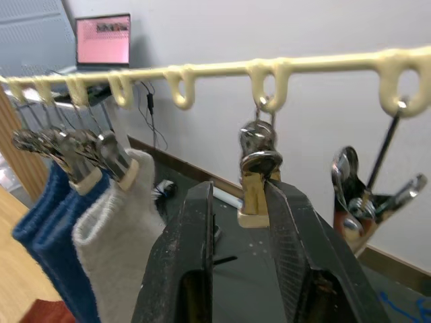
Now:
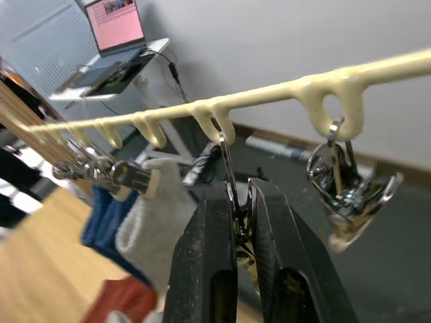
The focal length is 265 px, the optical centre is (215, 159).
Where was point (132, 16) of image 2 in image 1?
[122, 41]
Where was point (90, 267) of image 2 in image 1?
[15, 285]
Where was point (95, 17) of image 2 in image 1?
[84, 32]
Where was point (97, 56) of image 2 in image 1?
[73, 67]
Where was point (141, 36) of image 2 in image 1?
[126, 61]
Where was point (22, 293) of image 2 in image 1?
out of view
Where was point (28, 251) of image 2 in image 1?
out of view
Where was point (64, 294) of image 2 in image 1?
out of view
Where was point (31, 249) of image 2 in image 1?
out of view
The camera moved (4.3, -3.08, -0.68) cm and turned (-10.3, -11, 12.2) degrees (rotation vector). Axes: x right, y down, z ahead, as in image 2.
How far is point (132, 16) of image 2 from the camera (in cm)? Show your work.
In image 1: (122, 41)
Lens distortion: small
Without the rotation = (122, 41) rotated by (10.3, 11, -12.2) degrees = (142, 7)
Parallax in x = 142 - 132 = 10 px
Pixels from centre = 142 - 215 = -73 px
Depth = (focal length · move right - pixels from centre · move ahead) / parallax = (265 · 4.3 - (-73) · (-0.68)) / 10 = (1139.5 - 49.64) / 10 = 1089.86 / 10 = 109.0 cm
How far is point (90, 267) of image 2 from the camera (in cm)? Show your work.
In image 1: (15, 285)
Lens distortion: small
Without the rotation = (15, 285) rotated by (10.3, 11, -12.2) degrees = (116, 249)
Parallax in x = 116 - 90 = 26 px
Pixels from centre = 116 - 215 = -99 px
Depth = (focal length · move right - pixels from centre · move ahead) / parallax = (265 · 4.3 - (-99) · (-0.68)) / 26 = (1139.5 - 67.32) / 26 = 1072.18 / 26 = 41.2 cm
